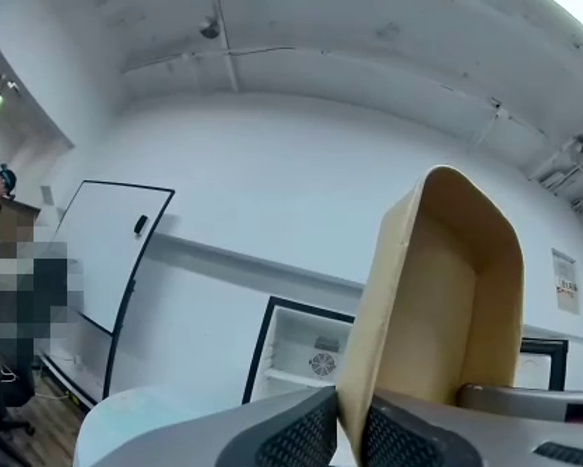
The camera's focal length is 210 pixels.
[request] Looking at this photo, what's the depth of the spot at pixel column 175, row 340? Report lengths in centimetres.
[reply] 115.2 cm
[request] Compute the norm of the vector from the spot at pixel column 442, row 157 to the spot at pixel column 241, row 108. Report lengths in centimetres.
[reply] 181.1 cm
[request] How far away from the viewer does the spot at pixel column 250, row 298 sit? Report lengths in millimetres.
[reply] 1214 mm
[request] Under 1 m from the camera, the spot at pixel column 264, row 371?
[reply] yes
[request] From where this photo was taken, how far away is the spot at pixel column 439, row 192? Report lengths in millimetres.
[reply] 122 mm
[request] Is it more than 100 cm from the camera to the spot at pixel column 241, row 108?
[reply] yes
